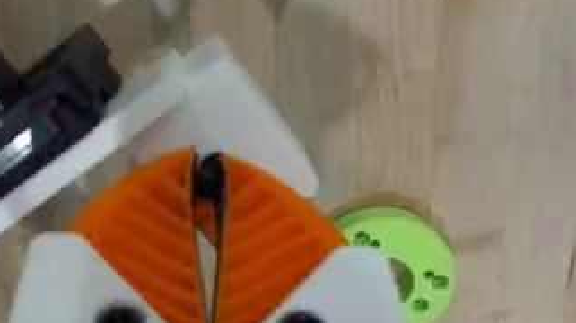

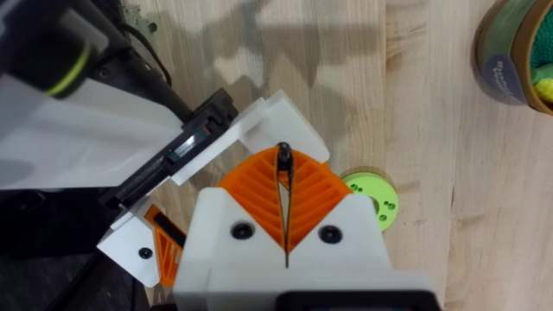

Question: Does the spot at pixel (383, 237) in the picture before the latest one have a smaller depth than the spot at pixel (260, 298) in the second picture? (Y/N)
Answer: N

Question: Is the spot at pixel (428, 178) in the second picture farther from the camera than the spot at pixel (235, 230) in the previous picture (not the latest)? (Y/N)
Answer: Y

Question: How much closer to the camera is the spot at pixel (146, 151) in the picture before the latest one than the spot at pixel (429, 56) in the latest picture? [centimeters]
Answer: 17.9 cm

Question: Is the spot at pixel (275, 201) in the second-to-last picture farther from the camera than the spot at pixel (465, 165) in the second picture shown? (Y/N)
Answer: N

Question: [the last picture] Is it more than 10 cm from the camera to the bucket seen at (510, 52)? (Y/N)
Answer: Y

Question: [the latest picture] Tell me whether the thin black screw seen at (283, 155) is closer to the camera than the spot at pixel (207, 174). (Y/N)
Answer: Y

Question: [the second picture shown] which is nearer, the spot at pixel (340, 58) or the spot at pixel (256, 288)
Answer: The spot at pixel (256, 288)

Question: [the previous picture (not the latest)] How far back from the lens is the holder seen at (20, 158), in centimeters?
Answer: 16.9 cm

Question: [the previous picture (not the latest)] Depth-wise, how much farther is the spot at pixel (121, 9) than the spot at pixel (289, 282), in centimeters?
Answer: 19.7 cm

